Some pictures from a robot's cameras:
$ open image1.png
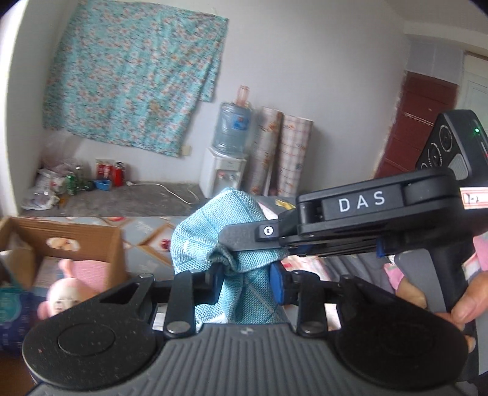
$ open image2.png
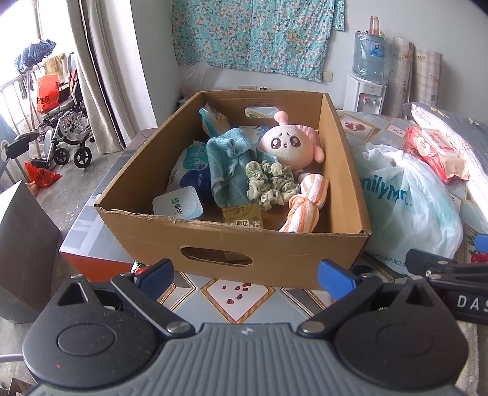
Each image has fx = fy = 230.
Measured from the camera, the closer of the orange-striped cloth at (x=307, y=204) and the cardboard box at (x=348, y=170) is the cardboard box.
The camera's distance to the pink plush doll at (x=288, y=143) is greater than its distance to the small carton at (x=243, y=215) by 2.2 inches.
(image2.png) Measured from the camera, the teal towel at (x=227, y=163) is 14.7 inches away.
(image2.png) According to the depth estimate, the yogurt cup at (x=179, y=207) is 11.4 inches from the camera.
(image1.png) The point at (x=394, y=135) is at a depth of 94.2 inches.
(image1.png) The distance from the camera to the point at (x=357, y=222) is 2.9 inches.
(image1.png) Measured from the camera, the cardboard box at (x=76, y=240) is 13.9 inches away.
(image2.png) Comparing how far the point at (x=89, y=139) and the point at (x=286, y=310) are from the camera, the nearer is the point at (x=286, y=310).
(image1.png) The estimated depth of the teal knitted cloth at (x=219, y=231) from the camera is 5.4 inches.
